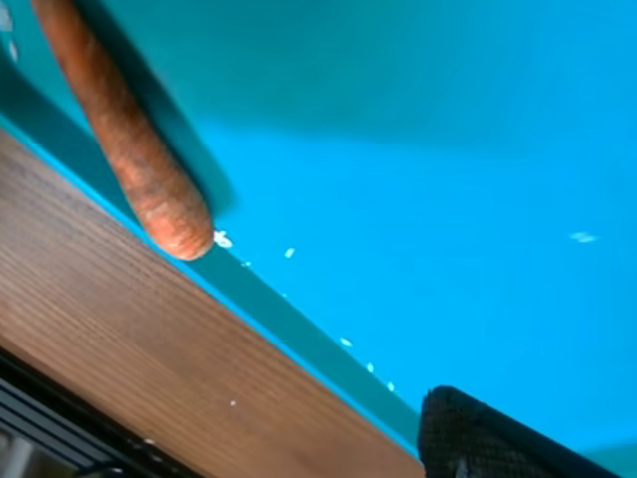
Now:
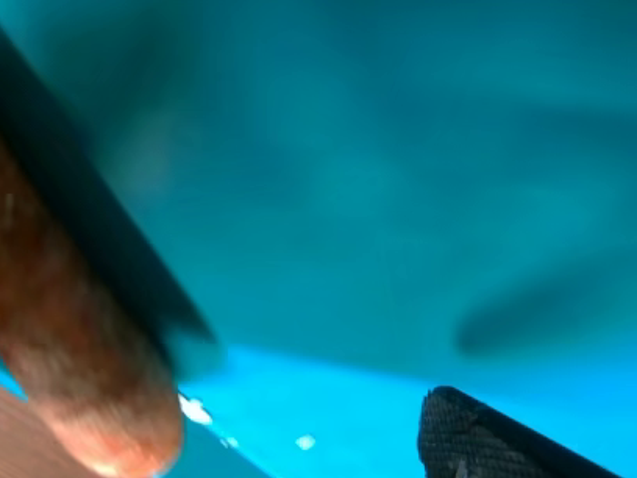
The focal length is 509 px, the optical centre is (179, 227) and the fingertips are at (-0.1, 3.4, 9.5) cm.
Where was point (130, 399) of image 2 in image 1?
[183, 200]
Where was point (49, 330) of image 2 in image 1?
[143, 155]
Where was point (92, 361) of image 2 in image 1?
[164, 175]
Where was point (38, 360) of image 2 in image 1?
[139, 174]
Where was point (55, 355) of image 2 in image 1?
[147, 170]
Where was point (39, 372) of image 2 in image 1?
[139, 181]
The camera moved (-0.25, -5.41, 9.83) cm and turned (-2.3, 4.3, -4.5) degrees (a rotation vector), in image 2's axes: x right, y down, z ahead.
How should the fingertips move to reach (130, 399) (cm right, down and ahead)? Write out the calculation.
In image 1: (183, 200)
Lens distortion: small
Corrected for the turn = (183, 200) rotated by (2.3, -4.3, 4.5) degrees = (148, 178)
Shift in y = 178 - 399 = -221 px
Pixels from centre = 178 - 227 = -49 px
Depth = (focal length · move down - pixels from centre · move ahead) / shift = (509 · (-5.41) - (-49) · 9.83) / (-221) = (-2753.69 - (-481.67)) / (-221) = -2272.02 / (-221) = 10.3 cm
Right of the camera = (x - centre x) · depth / focal length = (130 - 179) · 10.3 / 509 = -1.0 cm
Down from the camera = (y - centre y) · depth / focal length = (399 - 227) · 10.3 / 509 = 3.5 cm
Offset = (right, down, depth) - fingertips = (-1.0, 3.5, 10.3) - (-0.1, 3.4, 9.5) = (-0.9, 0.1, 0.8) cm
Between the fingers? maybe
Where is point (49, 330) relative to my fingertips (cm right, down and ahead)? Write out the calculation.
In image 1: (143, 155)
Lens distortion: small
Corrected for the turn = (143, 155) rotated by (2.3, -4.3, 4.5) degrees = (111, 129)
Shift in y = 129 - 330 = -201 px
Pixels from centre = 129 - 227 = -98 px
Depth = (focal length · move down - pixels from centre · move ahead) / shift = (509 · (-5.41) - (-98) · 9.83) / (-201) = (-2753.69 - (-963.34)) / (-201) = -1790.35 / (-201) = 8.9 cm
Right of the camera = (x - centre x) · depth / focal length = (49 - 179) · 8.9 / 509 = -2.3 cm
Down from the camera = (y - centre y) · depth / focal length = (330 - 227) · 8.9 / 509 = 1.8 cm
Offset = (right, down, depth) - fingertips = (-2.3, 1.8, 8.9) - (-0.1, 3.4, 9.5) = (-2.2, -1.6, -0.6) cm
Between the fingers? maybe
